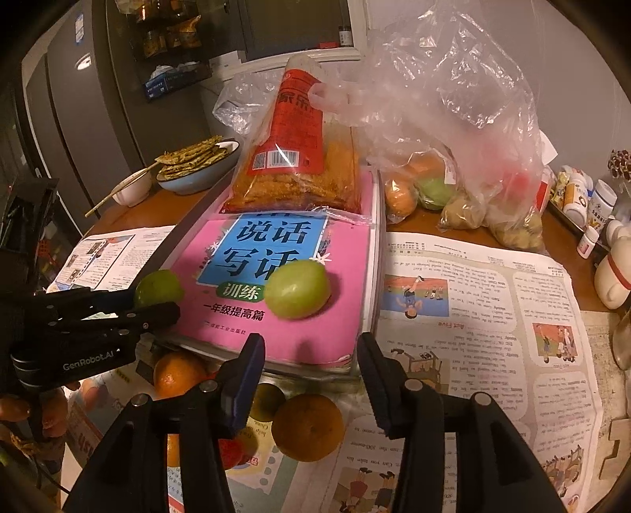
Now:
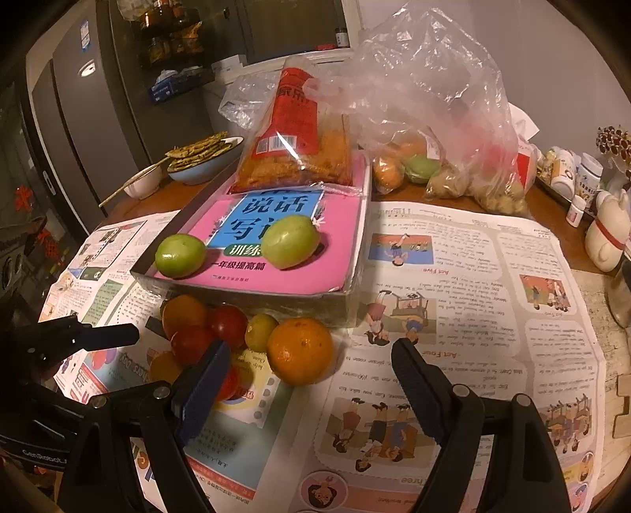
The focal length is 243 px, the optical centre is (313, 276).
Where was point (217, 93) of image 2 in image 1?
[213, 89]
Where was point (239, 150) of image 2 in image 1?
[234, 159]
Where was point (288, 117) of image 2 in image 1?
[290, 128]
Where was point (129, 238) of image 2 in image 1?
[116, 255]
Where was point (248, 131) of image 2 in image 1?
[244, 138]
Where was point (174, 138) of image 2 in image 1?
[166, 137]
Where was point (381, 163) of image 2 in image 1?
[394, 187]
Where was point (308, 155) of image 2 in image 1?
[312, 175]
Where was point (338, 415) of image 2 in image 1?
[345, 484]
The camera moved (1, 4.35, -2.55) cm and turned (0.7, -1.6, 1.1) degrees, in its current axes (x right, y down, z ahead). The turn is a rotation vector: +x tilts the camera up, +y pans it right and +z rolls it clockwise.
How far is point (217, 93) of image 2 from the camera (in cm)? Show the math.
In image 1: (213, 89)
Lens distortion: too large to triangulate
Depth ≈ 100.6 cm
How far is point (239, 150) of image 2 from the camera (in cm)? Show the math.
In image 1: (234, 159)
Lens distortion: too large to triangulate
Depth ≈ 42.8 cm
